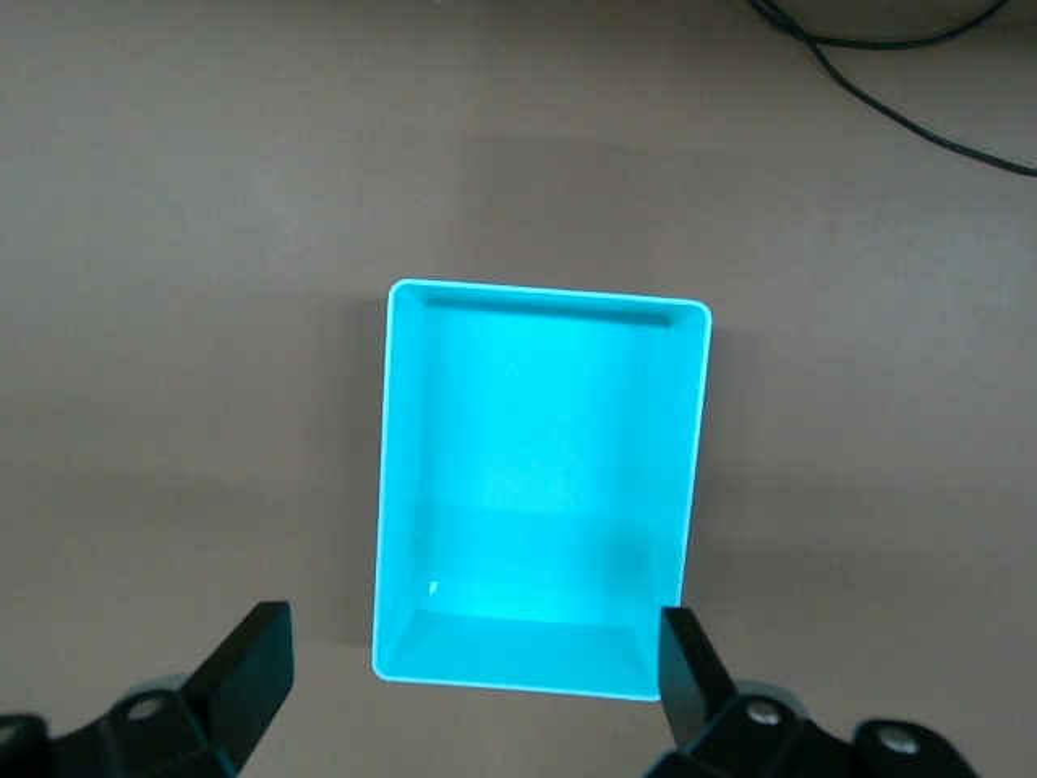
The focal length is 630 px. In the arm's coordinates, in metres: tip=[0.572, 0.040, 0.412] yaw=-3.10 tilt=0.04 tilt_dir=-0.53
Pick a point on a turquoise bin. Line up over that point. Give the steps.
Turquoise bin: at (538, 488)
Where the gripper would land: (522, 413)
Offset right in the image ≈ 0.015 m
Offset up in the image ≈ -0.071 m
Image right, in the arm's axes = (cos(yaw), sin(yaw)) = (cos(-3.10), sin(-3.10)) = (-0.999, -0.042)
Image up, in the arm's axes = (-sin(yaw), cos(yaw)) = (0.042, -0.999)
Move = offset right × image right + offset up × image up = 0.015 × (-0.999, -0.042) + (-0.071) × (0.042, -0.999) = (-0.018, 0.070) m
New position = tip + move = (0.572, 0.040) + (-0.018, 0.070) = (0.554, 0.110) m
Distance to move = √((-0.018)² + 0.070²) = 0.072 m
Lined up before moving (within 0.02 m)? 0.072 ≥ 0.02, so no
